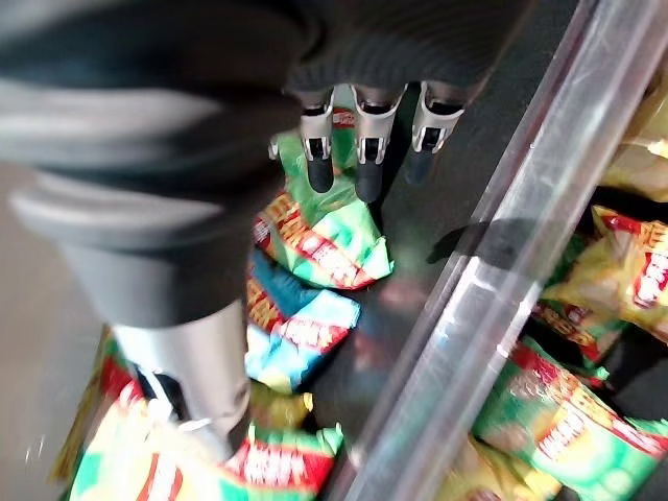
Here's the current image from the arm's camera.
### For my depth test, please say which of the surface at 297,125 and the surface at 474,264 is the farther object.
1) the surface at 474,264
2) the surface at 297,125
1

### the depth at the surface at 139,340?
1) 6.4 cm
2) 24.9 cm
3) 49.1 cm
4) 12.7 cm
1

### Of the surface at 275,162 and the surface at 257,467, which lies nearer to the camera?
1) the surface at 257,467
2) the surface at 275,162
2

